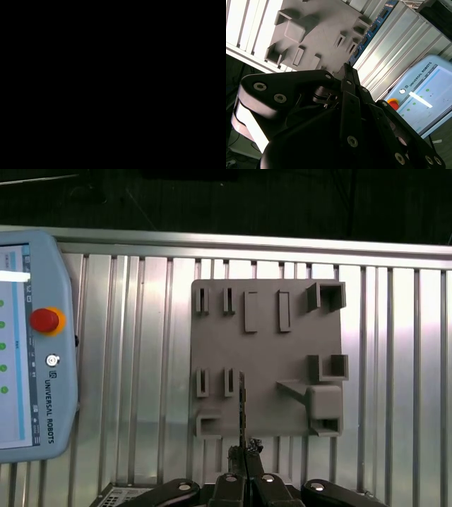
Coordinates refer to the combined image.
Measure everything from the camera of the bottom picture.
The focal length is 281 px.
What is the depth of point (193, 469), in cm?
38.0
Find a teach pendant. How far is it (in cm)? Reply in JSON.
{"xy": [32, 345], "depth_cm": 34.9}
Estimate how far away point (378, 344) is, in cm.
39.4
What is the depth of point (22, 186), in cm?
105.6
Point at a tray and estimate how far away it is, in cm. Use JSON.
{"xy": [282, 360], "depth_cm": 38.3}
